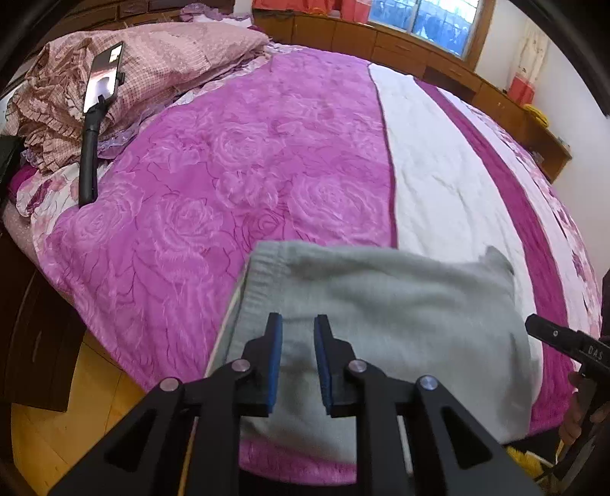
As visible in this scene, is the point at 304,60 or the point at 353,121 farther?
the point at 304,60

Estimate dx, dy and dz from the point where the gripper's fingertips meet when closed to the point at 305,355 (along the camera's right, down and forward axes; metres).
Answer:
(0.007, 0.023, 0.004)

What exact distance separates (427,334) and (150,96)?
1.749 ft

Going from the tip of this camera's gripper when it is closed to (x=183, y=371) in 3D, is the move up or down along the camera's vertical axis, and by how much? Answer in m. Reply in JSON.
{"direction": "down", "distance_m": 0.038}

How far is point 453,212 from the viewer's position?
0.27 meters

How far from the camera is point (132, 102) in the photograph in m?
0.26

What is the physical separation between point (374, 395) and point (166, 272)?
15.8 cm

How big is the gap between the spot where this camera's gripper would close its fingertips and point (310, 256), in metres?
0.05

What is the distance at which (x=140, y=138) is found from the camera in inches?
10.22

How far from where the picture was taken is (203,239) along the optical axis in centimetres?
19.0

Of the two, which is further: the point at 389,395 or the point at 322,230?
the point at 322,230

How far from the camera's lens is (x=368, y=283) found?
0.16 m

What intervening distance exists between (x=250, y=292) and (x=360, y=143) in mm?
301

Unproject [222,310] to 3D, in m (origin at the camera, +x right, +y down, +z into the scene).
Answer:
(-0.051, 0.035, 0.156)

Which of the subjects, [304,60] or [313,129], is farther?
[304,60]

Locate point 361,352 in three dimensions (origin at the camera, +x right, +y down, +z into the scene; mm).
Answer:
(44, 59, 139)

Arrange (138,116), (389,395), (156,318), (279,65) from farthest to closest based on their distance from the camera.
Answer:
(279,65) > (138,116) > (156,318) > (389,395)

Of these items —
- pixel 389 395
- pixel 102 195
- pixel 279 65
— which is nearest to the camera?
pixel 389 395

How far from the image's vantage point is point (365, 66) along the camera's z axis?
80.6 cm

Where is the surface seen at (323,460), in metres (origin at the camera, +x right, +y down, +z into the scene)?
(0.018, 0.126, 0.107)

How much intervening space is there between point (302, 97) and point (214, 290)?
458 millimetres

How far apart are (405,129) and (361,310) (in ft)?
1.42

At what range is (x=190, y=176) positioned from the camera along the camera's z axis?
0.23 meters

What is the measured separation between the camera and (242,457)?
11.0cm

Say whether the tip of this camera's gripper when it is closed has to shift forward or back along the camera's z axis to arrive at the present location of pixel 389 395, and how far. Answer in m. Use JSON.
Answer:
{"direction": "back", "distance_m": 0.070}

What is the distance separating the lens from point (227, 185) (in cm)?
23.1

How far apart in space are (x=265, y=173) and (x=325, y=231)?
100 millimetres
